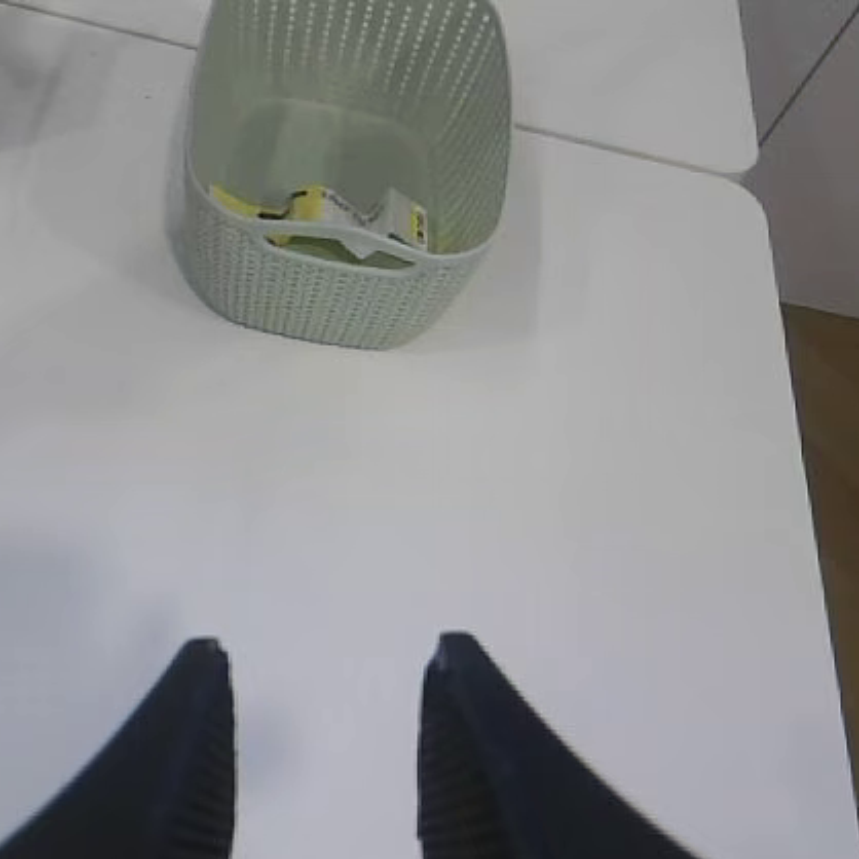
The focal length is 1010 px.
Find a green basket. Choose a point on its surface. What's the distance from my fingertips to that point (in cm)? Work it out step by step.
Where the fingertips would meet: pixel (322, 666), depth: about 12.1 cm
Green basket: pixel (340, 288), depth: about 46.4 cm
Forward = object depth - fingertip depth = 46.4 - 12.1 = 34.3 cm
Right of the fingertips: about 0.5 cm
Down from the fingertips: about -10.2 cm
Straight-line distance = sqrt(forward^2 + right^2 + down^2) = sqrt(34.3^2 + 0.5^2 + (-10.2)^2) = 35.8 cm
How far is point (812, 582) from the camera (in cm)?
50.5
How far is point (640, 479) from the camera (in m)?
0.517
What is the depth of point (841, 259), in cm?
152.7
